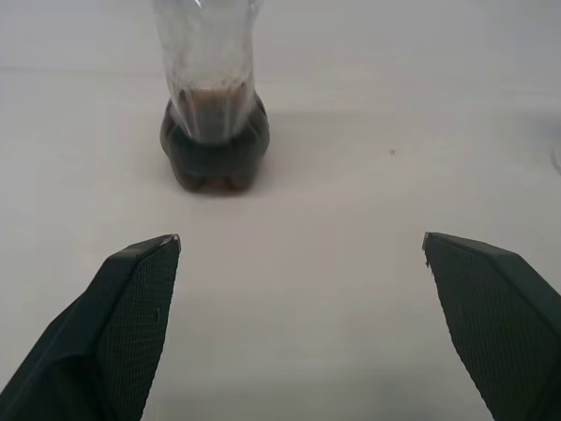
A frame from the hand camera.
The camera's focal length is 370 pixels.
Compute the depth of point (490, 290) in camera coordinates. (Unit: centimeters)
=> 7.4 centimeters
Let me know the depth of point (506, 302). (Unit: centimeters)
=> 6.9 centimeters
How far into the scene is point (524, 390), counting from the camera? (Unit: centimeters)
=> 6.4 centimeters
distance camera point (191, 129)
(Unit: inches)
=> 6.6 inches
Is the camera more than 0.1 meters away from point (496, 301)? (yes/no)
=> no
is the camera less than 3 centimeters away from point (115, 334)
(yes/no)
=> no
